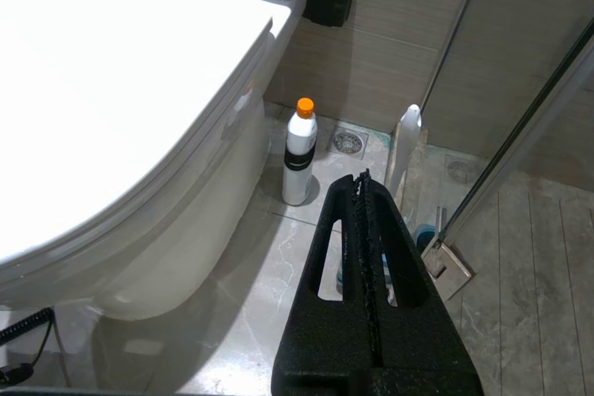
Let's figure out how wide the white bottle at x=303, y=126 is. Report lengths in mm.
56 millimetres

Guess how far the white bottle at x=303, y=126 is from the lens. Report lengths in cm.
72.0 centimetres

